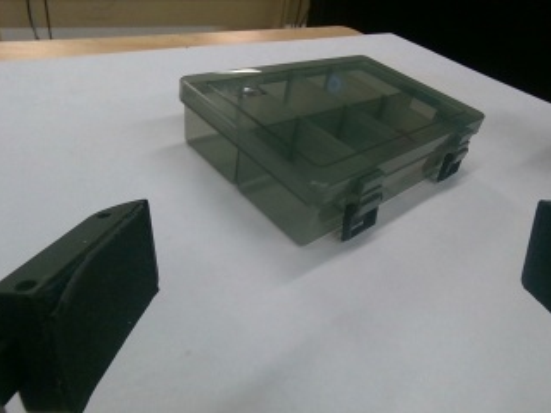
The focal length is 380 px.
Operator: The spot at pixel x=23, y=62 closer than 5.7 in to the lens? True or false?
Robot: False
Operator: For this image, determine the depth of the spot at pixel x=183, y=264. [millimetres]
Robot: 191 mm
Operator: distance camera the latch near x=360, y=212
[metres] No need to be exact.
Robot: 0.21 m
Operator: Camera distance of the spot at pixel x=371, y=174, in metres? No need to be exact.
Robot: 0.21 m
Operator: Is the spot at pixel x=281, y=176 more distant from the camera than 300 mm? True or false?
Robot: False
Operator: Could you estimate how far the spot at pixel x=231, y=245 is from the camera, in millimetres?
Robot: 205 mm
